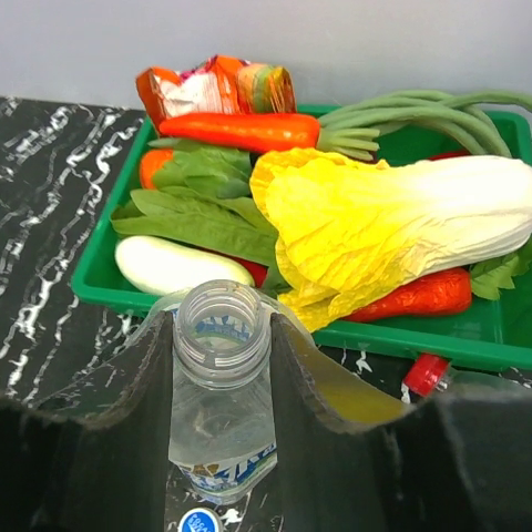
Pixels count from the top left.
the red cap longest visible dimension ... 0.031m
